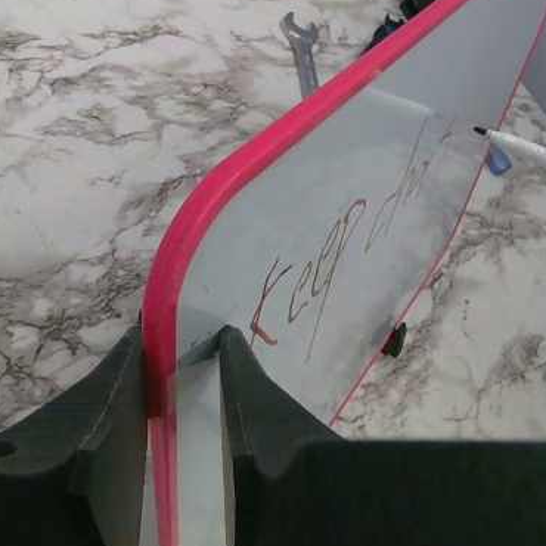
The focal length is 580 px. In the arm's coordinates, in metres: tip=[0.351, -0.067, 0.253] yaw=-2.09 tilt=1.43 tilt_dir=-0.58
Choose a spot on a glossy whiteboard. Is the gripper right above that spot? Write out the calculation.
Glossy whiteboard: at (313, 235)
Spot straight below the gripper: (185, 341)
Gap right in the image ≈ 0.038 m
Gap up in the image ≈ 0.038 m
Image right, in the arm's axes = (cos(yaw), sin(yaw)) = (cos(-2.09), sin(-2.09)) = (-0.496, -0.868)
Image up, in the arm's axes = (-sin(yaw), cos(yaw)) = (0.868, -0.496)
Move = gap right × image right + gap up × image up = 0.038 × (-0.496, -0.868) + 0.038 × (0.868, -0.496) = (0.014, -0.052) m
Target = tip + move = (0.351, -0.067) + (0.014, -0.052) = (0.365, -0.119) m
Distance to move = √(0.014² + (-0.052)²) = 0.054 m
Lined up (within 0.02 m)? 0.054 ≥ 0.02, so no
